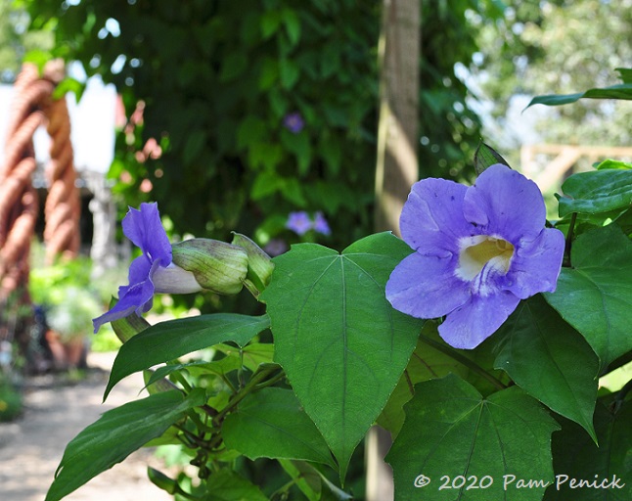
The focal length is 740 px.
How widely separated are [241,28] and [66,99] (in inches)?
211

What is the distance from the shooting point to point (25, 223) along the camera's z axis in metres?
5.98

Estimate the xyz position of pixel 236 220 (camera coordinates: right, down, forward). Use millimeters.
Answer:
(-267, -100, 2490)

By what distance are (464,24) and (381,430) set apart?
5.77ft

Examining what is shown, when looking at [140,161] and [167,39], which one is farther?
[140,161]

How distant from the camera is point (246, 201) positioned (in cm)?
252

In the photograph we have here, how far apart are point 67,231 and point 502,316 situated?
25.7ft

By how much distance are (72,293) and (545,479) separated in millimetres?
7354

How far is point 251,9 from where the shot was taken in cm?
234

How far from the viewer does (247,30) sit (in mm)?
2307

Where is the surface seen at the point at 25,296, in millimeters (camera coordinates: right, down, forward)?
(-2394, 383, 6129)

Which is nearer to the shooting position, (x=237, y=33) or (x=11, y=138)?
(x=237, y=33)

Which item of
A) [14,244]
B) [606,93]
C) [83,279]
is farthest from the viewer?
[83,279]

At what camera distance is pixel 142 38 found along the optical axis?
2592 mm

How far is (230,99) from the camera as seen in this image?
2408mm

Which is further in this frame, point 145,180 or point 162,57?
point 145,180

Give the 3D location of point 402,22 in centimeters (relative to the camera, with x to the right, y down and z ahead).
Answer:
(21, -55, 179)

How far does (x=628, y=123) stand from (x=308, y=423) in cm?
1168

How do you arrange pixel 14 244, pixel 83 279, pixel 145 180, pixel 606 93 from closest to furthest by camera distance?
pixel 606 93 < pixel 145 180 < pixel 14 244 < pixel 83 279

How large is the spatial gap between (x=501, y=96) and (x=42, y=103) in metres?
11.3

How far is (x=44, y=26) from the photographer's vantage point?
8.94ft

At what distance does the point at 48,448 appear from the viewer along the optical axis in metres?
4.40

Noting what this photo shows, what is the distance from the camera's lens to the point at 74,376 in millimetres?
6656
